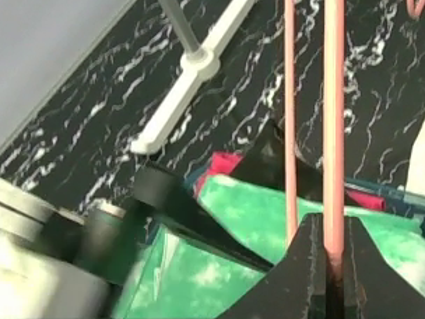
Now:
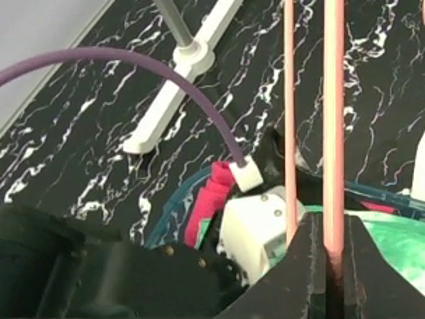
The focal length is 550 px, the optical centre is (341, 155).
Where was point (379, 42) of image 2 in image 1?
[377, 50]
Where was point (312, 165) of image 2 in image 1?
[311, 164]
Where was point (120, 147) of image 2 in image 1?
[128, 148]
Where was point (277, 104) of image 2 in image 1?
[279, 107]
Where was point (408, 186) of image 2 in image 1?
[403, 184]
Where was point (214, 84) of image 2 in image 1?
[219, 89]
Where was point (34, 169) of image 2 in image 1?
[44, 169]
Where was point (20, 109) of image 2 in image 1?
[33, 113]
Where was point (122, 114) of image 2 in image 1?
[130, 117]
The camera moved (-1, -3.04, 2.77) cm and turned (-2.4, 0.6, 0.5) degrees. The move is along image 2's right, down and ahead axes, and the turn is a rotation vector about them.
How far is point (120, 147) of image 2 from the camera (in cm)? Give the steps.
In image 1: (128, 148)
Lens distortion: small
With the camera's turn undone = (128, 148) rotated by (2.4, -0.6, -0.5) degrees = (121, 127)
Shift in y = 127 - 147 = -20 px
Pixels from centre = 127 - 155 = -28 px
Depth = (focal length * move down - pixels from centre * move ahead) / shift = (550 * (-3.04) - (-28) * 2.77) / (-20) = (-1672 - (-77.56)) / (-20) = -1594.44 / (-20) = 79.7 cm
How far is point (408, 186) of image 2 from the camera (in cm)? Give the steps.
In image 1: (403, 184)
Lens distortion: small
With the camera's turn undone = (403, 184) rotated by (2.4, -0.6, -0.5) degrees = (397, 160)
Shift in y = 160 - 186 = -26 px
Pixels from centre = 160 - 155 = 5 px
Depth = (focal length * move down - pixels from centre * move ahead) / shift = (550 * (-3.04) - 5 * 2.77) / (-26) = (-1672 - 13.85) / (-26) = -1685.85 / (-26) = 64.8 cm
